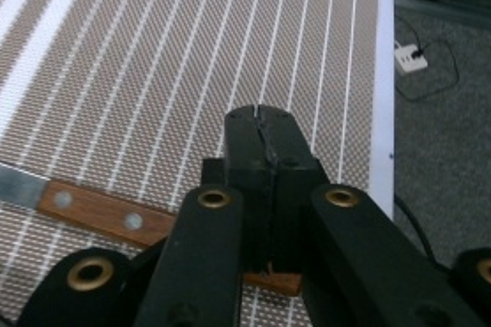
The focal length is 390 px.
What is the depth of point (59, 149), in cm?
15.6
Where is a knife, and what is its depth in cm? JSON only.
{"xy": [115, 216], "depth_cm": 13.6}
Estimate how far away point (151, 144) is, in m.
0.159
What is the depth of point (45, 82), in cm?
17.0
